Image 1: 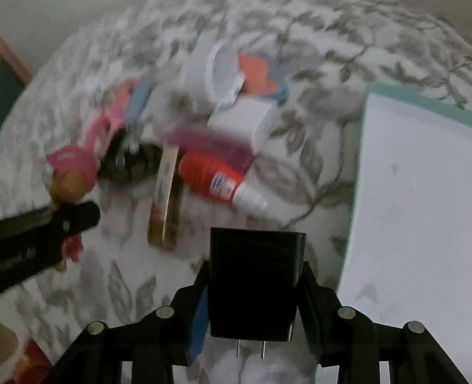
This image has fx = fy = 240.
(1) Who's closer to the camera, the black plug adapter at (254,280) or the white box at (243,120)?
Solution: The black plug adapter.
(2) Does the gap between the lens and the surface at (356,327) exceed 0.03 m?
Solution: Yes.
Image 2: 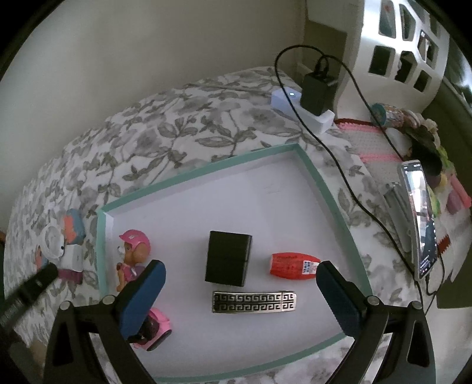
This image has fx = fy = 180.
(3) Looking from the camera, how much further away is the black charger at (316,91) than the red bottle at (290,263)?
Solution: Approx. 0.043 m.
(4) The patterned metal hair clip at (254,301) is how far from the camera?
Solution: Approx. 0.152 m.
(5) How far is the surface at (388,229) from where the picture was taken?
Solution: Approx. 0.191 m.
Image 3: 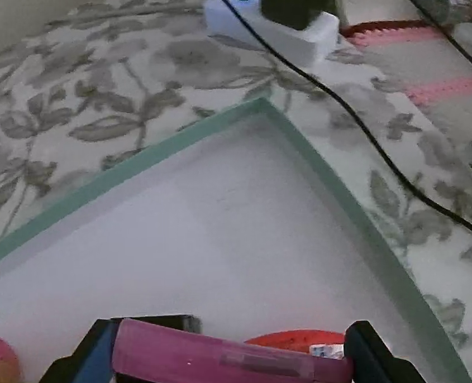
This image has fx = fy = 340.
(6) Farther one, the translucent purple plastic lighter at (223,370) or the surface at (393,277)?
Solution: The surface at (393,277).
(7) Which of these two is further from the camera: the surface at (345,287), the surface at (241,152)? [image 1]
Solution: The surface at (241,152).
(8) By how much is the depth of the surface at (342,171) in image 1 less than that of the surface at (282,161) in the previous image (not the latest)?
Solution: 0.068 m.
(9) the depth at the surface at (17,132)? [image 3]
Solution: Approx. 0.268 m.
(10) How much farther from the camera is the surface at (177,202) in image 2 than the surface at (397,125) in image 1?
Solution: 0.058 m.
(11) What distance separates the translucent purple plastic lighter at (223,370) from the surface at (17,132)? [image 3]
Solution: Approx. 0.287 m.
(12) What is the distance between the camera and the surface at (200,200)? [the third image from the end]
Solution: Approx. 0.192 m.
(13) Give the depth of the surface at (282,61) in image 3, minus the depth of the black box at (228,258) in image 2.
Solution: 0.085 m.
